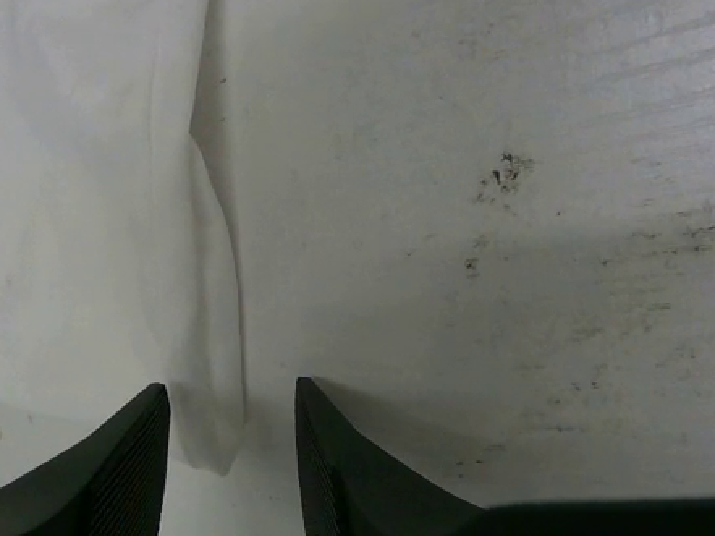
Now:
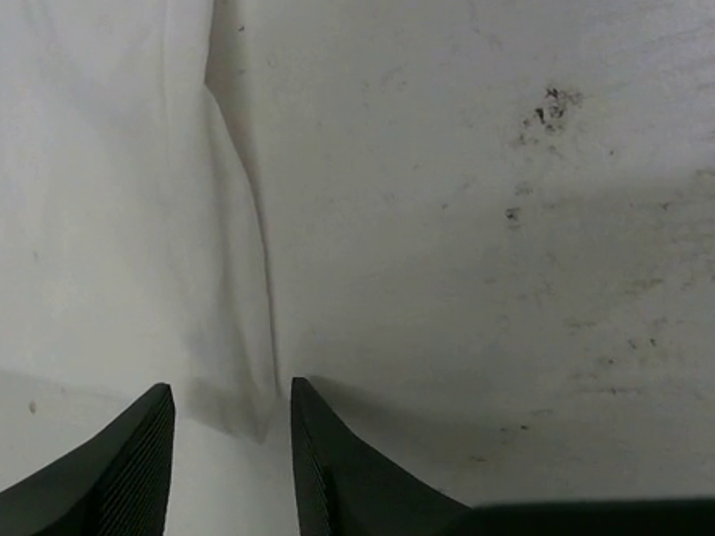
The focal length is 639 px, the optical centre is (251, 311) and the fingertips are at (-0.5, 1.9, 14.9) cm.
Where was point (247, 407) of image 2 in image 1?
[213, 441]
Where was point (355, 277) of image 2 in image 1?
[324, 317]
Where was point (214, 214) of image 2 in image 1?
[191, 254]
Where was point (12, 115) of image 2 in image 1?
out of view
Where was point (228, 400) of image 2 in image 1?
[195, 434]
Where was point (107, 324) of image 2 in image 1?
[79, 353]
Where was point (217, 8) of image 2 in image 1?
[203, 64]
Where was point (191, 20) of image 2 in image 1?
[178, 72]
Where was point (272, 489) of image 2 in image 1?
[236, 520]
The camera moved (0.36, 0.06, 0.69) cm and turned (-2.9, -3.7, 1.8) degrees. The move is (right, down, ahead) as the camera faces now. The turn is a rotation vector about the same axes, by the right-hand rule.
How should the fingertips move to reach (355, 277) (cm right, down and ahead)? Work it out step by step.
Match in image 1: (324, 317)
Lens distortion: small
With the camera's turn undone = (324, 317) rotated by (2.9, 3.7, -1.8) degrees = (366, 282)
Disparity in x = 366 - 355 = 11 px
Pixels from centre = 366 - 251 = 115 px
Depth = (focal length * move right - pixels from centre * move ahead) / disparity = (639 * 0.36 - 115 * 0.69) / 11 = (230.04 - 79.35) / 11 = 150.69 / 11 = 13.7 cm
Right of the camera = (x - centre x) * depth / focal length = (355 - 251) * 13.7 / 639 = 2.2 cm
Down from the camera = (y - centre y) * depth / focal length = (277 - 311) * 13.7 / 639 = -0.7 cm
From the fingertips = (right, down, depth) - fingertips = (2.2, -0.7, 13.7) - (-0.5, 1.9, 14.9) = (2.7, -2.6, -1.2) cm
If I closed now, would that point be between the fingertips? no
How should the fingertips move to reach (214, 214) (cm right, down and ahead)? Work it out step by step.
Match in image 1: (191, 254)
Lens distortion: small
With the camera's turn undone = (191, 254) rotated by (2.9, 3.7, -1.8) degrees = (230, 223)
Disparity in x = 230 - 214 = 16 px
Pixels from centre = 230 - 251 = -21 px
Depth = (focal length * move right - pixels from centre * move ahead) / disparity = (639 * 0.36 - (-21) * 0.69) / 16 = (230.04 - (-14.49)) / 16 = 244.53 / 16 = 15.3 cm
Right of the camera = (x - centre x) * depth / focal length = (214 - 251) * 15.3 / 639 = -0.9 cm
Down from the camera = (y - centre y) * depth / focal length = (214 - 311) * 15.3 / 639 = -2.3 cm
From the fingertips = (right, down, depth) - fingertips = (-0.9, -2.3, 15.3) - (-0.5, 1.9, 14.9) = (-0.4, -4.2, 0.4) cm
If I closed now, would that point be between the fingertips? no
